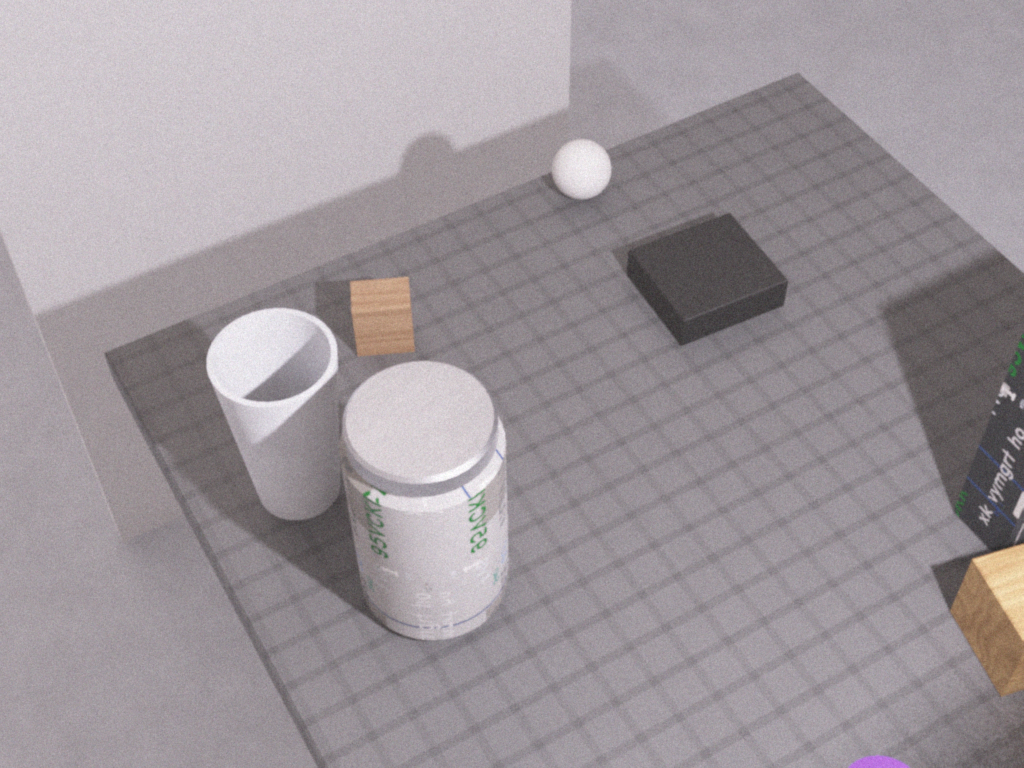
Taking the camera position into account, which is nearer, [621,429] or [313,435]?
[313,435]

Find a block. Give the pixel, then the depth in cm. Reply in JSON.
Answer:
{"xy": [382, 316], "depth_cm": 87.4}

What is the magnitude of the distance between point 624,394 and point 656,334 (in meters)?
0.053

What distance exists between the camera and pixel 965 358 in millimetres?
893

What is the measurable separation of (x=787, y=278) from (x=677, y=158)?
5.19 inches

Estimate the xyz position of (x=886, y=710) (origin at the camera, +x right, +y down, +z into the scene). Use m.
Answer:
(0.191, 0.167, 0.743)

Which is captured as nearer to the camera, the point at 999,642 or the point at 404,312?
the point at 999,642

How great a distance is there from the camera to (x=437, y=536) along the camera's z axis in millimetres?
691

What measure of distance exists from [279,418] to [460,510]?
116 mm

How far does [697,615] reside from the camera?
779 mm

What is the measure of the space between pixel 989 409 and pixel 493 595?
12.87 inches

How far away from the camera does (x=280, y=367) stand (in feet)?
2.611

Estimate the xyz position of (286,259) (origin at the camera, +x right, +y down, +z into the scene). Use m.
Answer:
(-0.219, -0.121, 1.411)

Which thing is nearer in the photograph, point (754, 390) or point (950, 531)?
point (950, 531)

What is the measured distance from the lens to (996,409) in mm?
746

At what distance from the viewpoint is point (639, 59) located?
2.100 metres

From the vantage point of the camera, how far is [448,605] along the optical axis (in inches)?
29.15

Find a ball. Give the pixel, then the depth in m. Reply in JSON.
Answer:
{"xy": [581, 169], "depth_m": 0.957}

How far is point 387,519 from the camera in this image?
684mm
